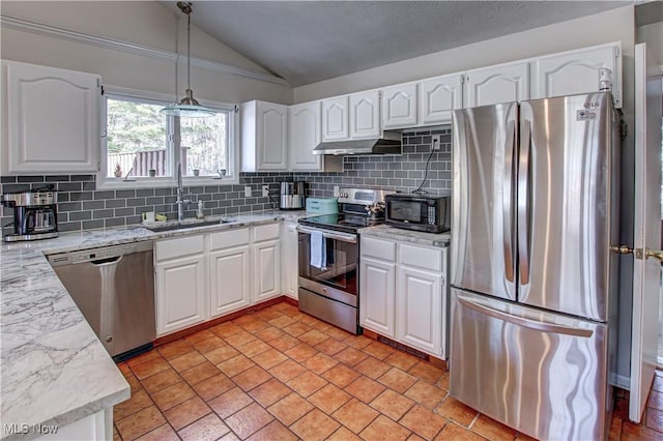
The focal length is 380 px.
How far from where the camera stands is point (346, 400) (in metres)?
2.39

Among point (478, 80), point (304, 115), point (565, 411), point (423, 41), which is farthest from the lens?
point (304, 115)

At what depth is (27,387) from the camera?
89cm

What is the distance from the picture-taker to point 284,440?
6.70ft

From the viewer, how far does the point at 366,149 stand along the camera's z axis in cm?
328

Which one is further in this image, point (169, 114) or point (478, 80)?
point (169, 114)

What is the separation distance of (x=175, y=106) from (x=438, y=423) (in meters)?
2.74

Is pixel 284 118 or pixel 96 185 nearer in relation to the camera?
pixel 96 185

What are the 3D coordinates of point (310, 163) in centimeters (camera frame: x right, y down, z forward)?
(-22, -60, 404)

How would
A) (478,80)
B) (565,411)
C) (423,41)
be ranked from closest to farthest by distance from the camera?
(565,411)
(478,80)
(423,41)

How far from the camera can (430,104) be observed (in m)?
2.96

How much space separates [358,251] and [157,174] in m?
2.01

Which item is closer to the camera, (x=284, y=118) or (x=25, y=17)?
(x=25, y=17)

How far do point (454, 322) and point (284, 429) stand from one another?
3.77 ft

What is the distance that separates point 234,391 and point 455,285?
1550mm

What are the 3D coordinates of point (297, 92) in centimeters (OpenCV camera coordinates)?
(-41, -154, 463)

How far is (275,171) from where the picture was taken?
4188 mm

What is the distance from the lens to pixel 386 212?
127 inches

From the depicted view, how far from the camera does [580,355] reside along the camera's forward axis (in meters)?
1.84

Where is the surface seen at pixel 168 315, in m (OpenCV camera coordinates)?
(-1.31, 0.76, 3.09)

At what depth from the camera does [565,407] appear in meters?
1.90

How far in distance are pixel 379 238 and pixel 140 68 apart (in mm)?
2532

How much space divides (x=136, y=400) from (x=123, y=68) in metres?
2.60
